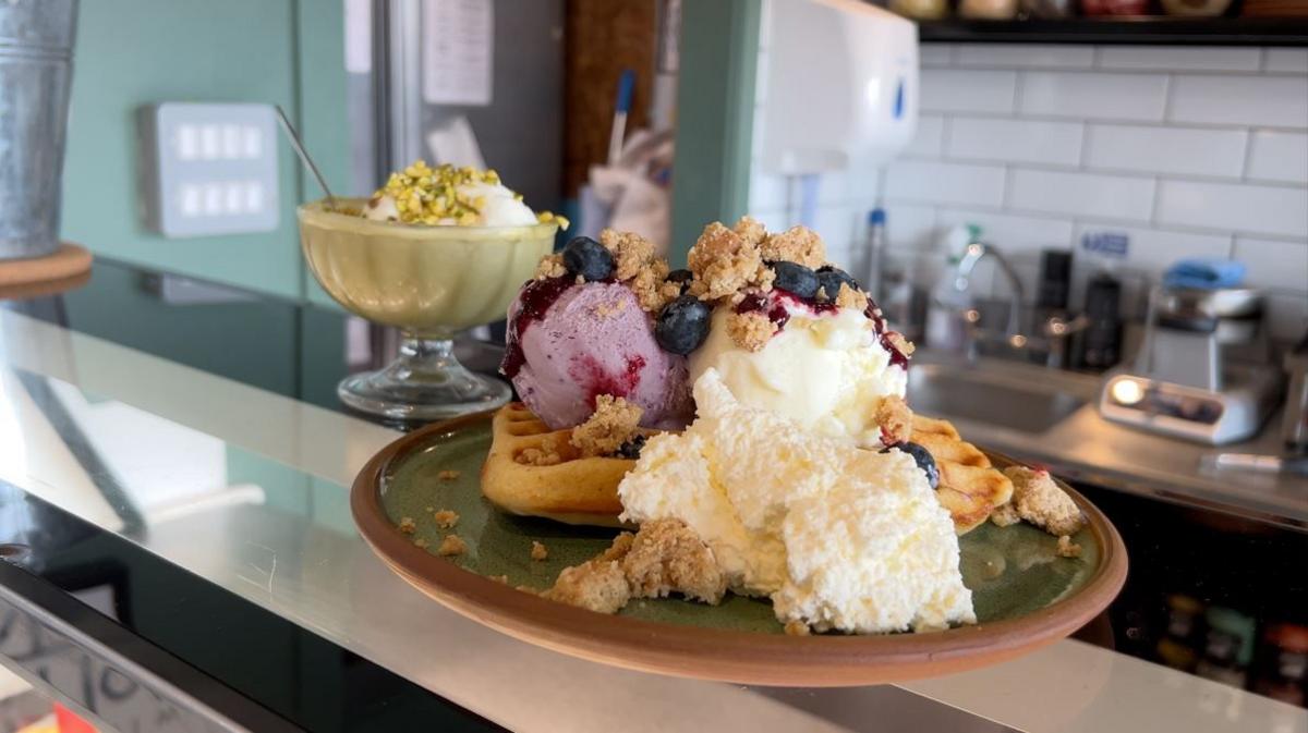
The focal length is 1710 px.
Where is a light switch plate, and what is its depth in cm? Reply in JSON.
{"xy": [208, 169], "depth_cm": 140.9}
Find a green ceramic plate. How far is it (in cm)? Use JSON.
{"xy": [505, 547], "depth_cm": 63.4}
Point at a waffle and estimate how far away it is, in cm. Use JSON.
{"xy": [548, 483], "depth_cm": 65.5}
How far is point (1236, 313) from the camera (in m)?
1.642
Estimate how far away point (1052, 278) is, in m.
1.871
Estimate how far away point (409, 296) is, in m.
0.846
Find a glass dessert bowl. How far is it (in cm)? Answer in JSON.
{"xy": [420, 301], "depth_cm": 84.9}
